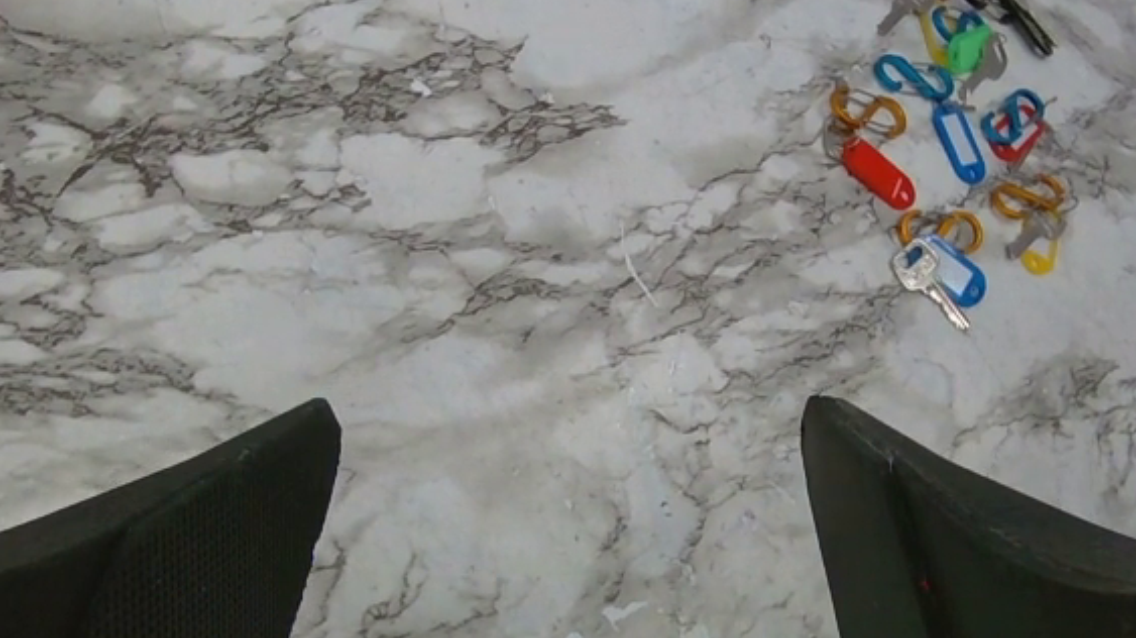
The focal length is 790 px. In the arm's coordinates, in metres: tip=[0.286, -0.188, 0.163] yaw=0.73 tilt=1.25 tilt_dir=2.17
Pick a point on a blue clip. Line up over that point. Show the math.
Blue clip: at (935, 93)
Spot straight below the gripper: (434, 505)
Offset right in the picture ≈ 0.259 m
Offset up in the picture ≈ 0.230 m
Picture right, in the arm's axes = (cos(yaw), sin(yaw)) = (cos(0.73), sin(0.73)) = (0.745, 0.667)
Picture up, in the arm's axes = (-sin(yaw), cos(yaw)) = (-0.667, 0.745)
Move = offset right × picture right + offset up × picture up = 0.259 × (0.745, 0.667) + 0.230 × (-0.667, 0.745) = (0.040, 0.344) m
Goal = tip + move = (0.286, -0.188) + (0.040, 0.344) = (0.326, 0.156) m
Distance to move = √(0.040² + 0.344²) = 0.346 m
Lined up before moving (within 0.02 m)? 0.346 ≥ 0.02, so no
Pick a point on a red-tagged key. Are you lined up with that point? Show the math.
Red-tagged key: at (868, 164)
Spot straight below the gripper: (434, 505)
Offset right in the picture ≈ 0.208 m
Offset up in the picture ≈ 0.175 m
Picture right, in the arm's axes = (cos(yaw), sin(yaw)) = (cos(0.73), sin(0.73)) = (0.745, 0.667)
Picture up, in the arm's axes = (-sin(yaw), cos(yaw)) = (-0.667, 0.745)
Move = offset right × picture right + offset up × picture up = 0.208 × (0.745, 0.667) + 0.175 × (-0.667, 0.745) = (0.038, 0.269) m
Goal = tip + move = (0.286, -0.188) + (0.038, 0.269) = (0.324, 0.081) m
Distance to move = √(0.038² + 0.269²) = 0.272 m
Lined up (within 0.02 m)? 0.272 ≥ 0.02, so no
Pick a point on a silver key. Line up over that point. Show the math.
Silver key: at (917, 275)
Spot straight below the gripper: (434, 505)
Offset right in the picture ≈ 0.233 m
Offset up in the picture ≈ 0.120 m
Picture right, in the arm's axes = (cos(yaw), sin(yaw)) = (cos(0.73), sin(0.73)) = (0.745, 0.667)
Picture up, in the arm's axes = (-sin(yaw), cos(yaw)) = (-0.667, 0.745)
Move = offset right × picture right + offset up × picture up = 0.233 × (0.745, 0.667) + 0.120 × (-0.667, 0.745) = (0.094, 0.245) m
Goal = tip + move = (0.286, -0.188) + (0.094, 0.245) = (0.380, 0.057) m
Distance to move = √(0.094² + 0.245²) = 0.262 m
Lined up before moving (within 0.02 m)? 0.262 ≥ 0.02, so no
